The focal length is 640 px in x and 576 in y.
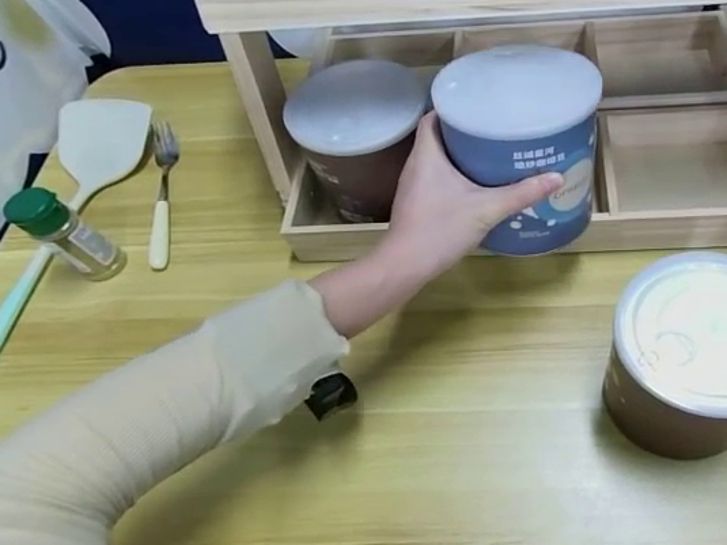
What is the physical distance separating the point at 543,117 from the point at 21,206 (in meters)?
0.398

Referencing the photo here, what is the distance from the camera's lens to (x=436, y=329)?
1.650 feet

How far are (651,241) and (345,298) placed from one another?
0.858 feet

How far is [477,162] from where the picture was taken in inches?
15.10

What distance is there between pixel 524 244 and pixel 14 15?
58.8 cm

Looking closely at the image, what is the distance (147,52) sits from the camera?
0.763 m

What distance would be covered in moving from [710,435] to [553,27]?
0.441 meters

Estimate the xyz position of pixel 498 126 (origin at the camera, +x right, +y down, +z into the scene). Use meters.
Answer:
(0.078, -0.095, 0.362)

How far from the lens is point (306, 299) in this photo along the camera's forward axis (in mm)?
364

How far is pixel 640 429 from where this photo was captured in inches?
15.81

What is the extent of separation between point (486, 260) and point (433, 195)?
149 millimetres

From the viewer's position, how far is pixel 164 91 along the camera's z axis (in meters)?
0.763

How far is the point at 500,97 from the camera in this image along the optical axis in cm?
37.1

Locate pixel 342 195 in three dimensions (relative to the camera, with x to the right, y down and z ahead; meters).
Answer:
(-0.015, -0.067, 0.514)

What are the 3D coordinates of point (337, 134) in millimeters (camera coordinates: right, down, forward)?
(-18, -108, 459)

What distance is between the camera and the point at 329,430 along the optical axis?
0.477 m

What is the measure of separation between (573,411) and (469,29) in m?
0.416

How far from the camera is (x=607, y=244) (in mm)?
486
